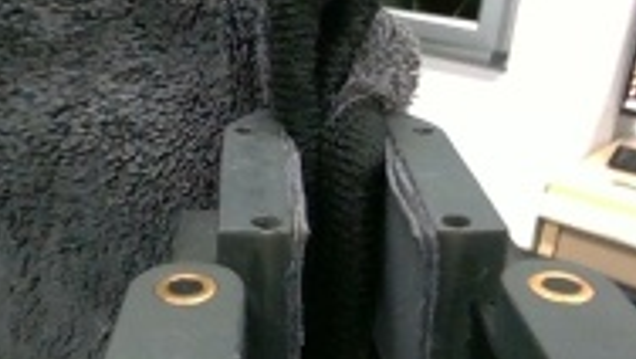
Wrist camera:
When you look at this picture and think about how far things are from the camera, which would you say is nearer, the spot at (x=109, y=167) or the spot at (x=292, y=208)? Answer in a sentence. Answer: In the comparison between the spot at (x=109, y=167) and the spot at (x=292, y=208), the closer to the camera is the spot at (x=292, y=208).
Report the point-to-point distance between the spot at (x=529, y=228) and the spot at (x=255, y=211). Answer in a sentence. Answer: The spot at (x=529, y=228) and the spot at (x=255, y=211) are 128.8 centimeters apart.
Are the camera and the spot at (x=255, y=211) less than 5 centimeters apart? Answer: No
Estimate the distance that separates the spot at (x=292, y=208) and the spot at (x=109, y=167). Answer in a sentence. Answer: As the crow flies, the spot at (x=292, y=208) to the spot at (x=109, y=167) is 7.2 centimeters.
Looking at this photo, what's the depth of the spot at (x=519, y=174)? Answer in a sentence. Answer: The distance from the camera to the spot at (x=519, y=174) is 130.1 centimeters.
If I drew a straight line from the spot at (x=519, y=174) to the spot at (x=505, y=45), how long would it be? Answer in a sentence. Answer: The segment joining the spot at (x=519, y=174) and the spot at (x=505, y=45) has a length of 22.3 centimeters.
Estimate depth: the spot at (x=529, y=228). Tell me briefly. Answer: The spot at (x=529, y=228) sits 131.1 centimeters from the camera.
Distance of the spot at (x=505, y=45) from the lens? Answer in a sentence. Answer: From where the picture was taken, the spot at (x=505, y=45) is about 125.4 centimeters away.
